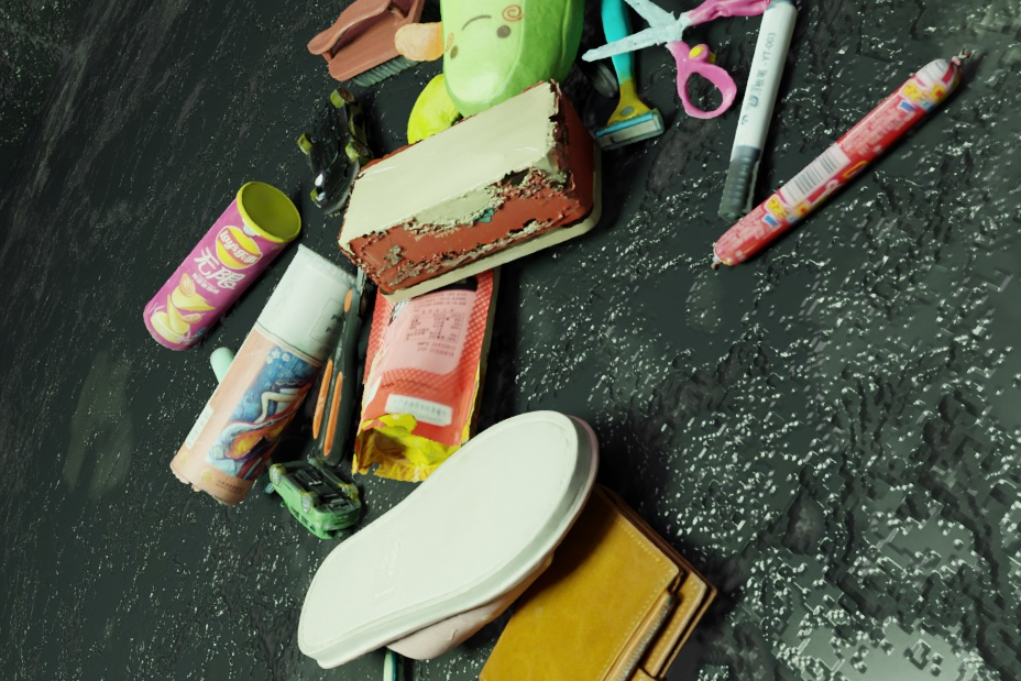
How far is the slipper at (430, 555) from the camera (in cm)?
60.4
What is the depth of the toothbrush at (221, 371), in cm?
93.2
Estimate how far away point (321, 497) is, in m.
0.75
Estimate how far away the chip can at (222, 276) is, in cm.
104.7
